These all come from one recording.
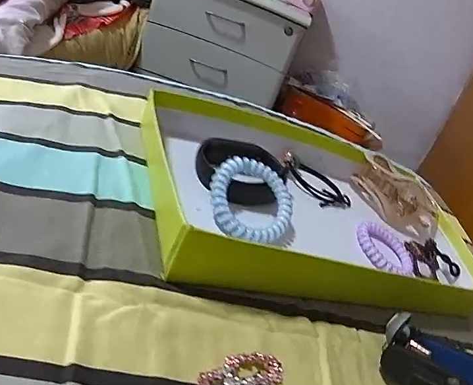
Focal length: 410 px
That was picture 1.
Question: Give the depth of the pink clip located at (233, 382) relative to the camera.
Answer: 6.0 in

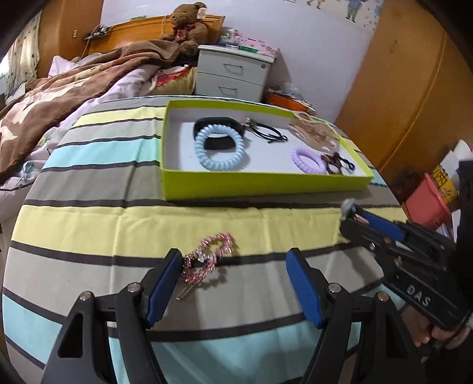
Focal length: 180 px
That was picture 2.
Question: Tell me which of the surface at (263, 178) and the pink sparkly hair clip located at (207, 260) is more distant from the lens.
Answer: The surface at (263, 178)

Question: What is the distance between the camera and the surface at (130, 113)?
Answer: 9.1 in

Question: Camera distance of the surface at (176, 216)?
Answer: 5.6 in

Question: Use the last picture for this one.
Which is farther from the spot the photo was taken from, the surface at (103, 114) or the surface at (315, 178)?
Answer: The surface at (103, 114)

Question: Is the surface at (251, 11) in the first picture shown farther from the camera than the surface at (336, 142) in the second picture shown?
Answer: Yes

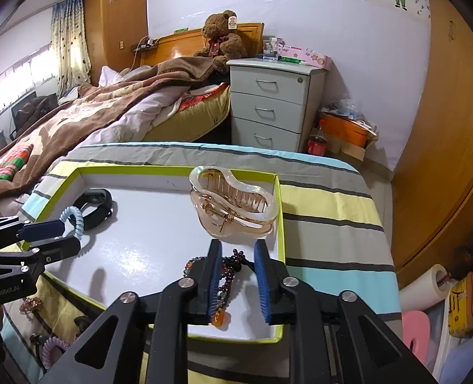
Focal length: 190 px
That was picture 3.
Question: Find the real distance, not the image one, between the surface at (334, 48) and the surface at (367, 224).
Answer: 46.1 in

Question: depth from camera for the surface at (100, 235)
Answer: 6.5 in

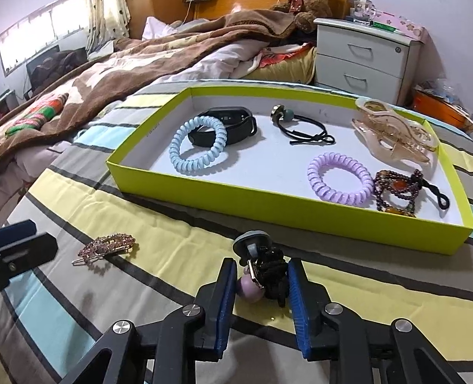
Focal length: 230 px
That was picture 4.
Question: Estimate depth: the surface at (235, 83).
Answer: 13.5 in

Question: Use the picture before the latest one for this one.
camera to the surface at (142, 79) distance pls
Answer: 39.4 in

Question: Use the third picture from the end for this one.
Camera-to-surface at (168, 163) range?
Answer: 6.7 in

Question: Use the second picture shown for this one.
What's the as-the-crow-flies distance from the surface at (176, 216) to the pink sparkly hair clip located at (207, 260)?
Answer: 1.7 in

